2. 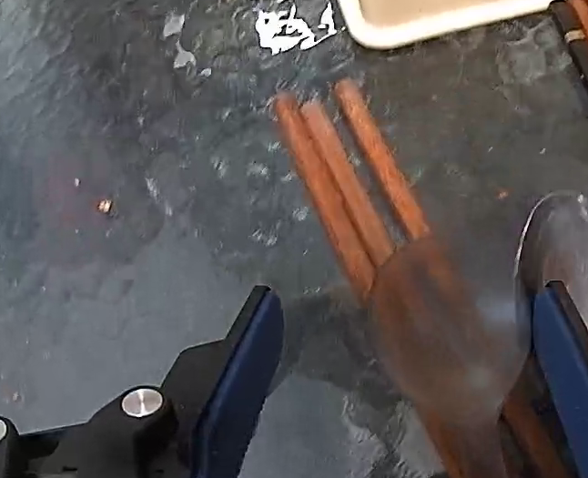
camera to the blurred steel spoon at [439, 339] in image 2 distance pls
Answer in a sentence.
The blurred steel spoon at [439, 339] in image 2 sits about 12.4 cm away.
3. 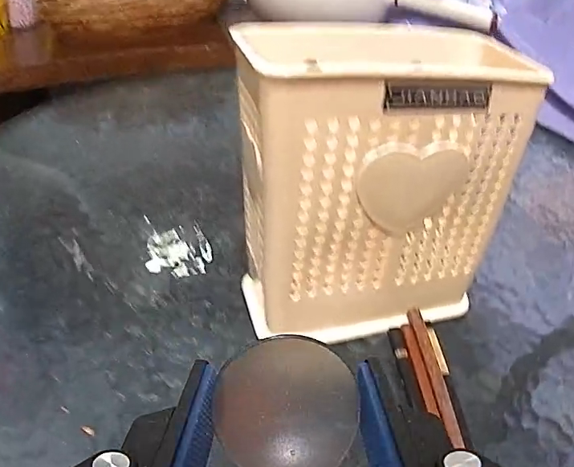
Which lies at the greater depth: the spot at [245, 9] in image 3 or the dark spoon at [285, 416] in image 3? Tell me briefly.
The spot at [245, 9] in image 3, I'd say.
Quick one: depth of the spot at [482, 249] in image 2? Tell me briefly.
Depth: 13.3 cm.
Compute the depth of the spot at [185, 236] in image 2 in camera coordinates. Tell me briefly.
Estimated at 16.8 cm.
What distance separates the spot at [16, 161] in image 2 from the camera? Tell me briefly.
20.4 cm from the camera.
